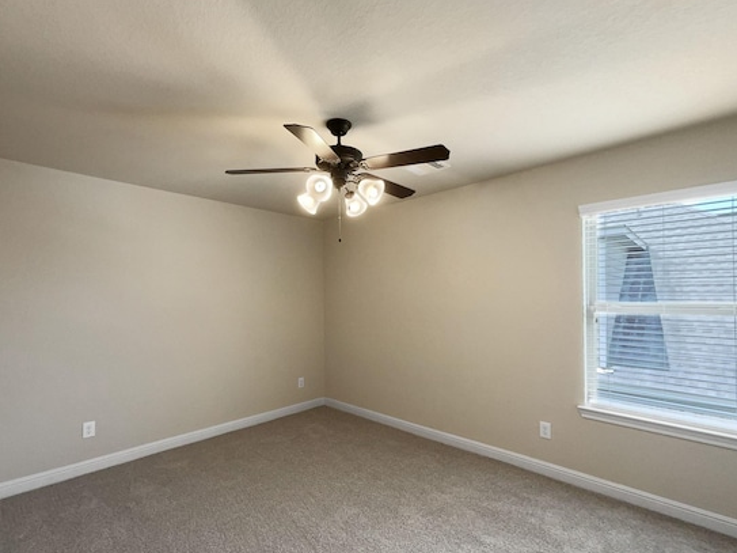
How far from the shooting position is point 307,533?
2.26 meters

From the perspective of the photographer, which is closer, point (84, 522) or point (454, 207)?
point (84, 522)

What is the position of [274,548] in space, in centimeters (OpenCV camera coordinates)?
(-53, 154, 212)

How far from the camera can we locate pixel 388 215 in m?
4.26

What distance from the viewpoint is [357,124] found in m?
2.32

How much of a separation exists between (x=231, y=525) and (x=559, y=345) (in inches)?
104

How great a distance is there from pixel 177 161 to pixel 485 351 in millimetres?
2954

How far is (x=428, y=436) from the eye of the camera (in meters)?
3.84

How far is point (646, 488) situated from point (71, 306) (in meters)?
4.42

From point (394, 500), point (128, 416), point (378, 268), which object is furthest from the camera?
point (378, 268)

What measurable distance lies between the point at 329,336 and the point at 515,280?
2514 millimetres

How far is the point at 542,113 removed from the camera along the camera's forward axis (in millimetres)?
2246

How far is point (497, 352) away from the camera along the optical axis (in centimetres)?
337

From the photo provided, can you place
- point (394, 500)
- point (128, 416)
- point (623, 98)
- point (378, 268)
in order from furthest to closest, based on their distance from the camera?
point (378, 268) → point (128, 416) → point (394, 500) → point (623, 98)

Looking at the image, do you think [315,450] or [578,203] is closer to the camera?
[578,203]

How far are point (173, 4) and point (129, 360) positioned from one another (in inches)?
116

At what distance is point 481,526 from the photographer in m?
2.35

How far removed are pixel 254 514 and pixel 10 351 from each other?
2135 millimetres

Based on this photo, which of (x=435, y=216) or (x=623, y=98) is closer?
(x=623, y=98)

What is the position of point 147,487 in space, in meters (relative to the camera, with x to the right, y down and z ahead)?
(-1.65, 1.57, 2.78)

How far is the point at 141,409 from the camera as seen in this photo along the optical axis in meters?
3.37

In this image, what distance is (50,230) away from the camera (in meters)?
2.95

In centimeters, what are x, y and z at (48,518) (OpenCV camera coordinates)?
(-205, 155, 237)
